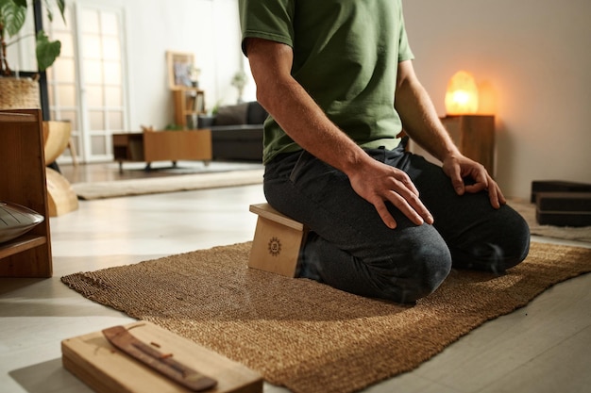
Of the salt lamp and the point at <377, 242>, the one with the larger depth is the salt lamp.
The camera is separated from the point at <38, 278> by 2.32 m.
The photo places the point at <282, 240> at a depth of 2.25 m.
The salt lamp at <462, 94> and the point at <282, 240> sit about 1.85 m from each other.
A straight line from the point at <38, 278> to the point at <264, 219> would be 0.62 m long.
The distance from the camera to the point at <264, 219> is 2.28 m.
